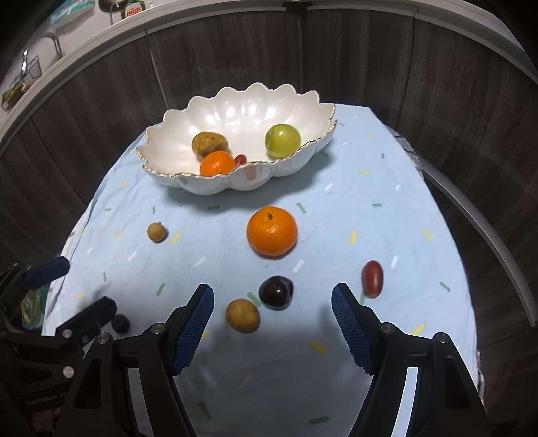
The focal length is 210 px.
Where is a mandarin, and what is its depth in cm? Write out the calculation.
Location: (271, 229)
Endpoints: (246, 231), (297, 231)
Size in pixels = 297 - 246 = 51 px
Real size ≈ 4.5 cm
Distance = focal length · real size / size in pixels = 210 · 4.5 / 51 = 18.5 cm
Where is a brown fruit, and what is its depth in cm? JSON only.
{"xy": [206, 143], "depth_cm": 25.0}
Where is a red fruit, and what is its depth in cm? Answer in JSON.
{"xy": [372, 272], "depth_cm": 15.8}
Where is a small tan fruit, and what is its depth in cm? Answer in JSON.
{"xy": [241, 313], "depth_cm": 14.3}
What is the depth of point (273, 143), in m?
0.245
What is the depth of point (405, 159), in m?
0.256
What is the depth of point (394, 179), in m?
0.238
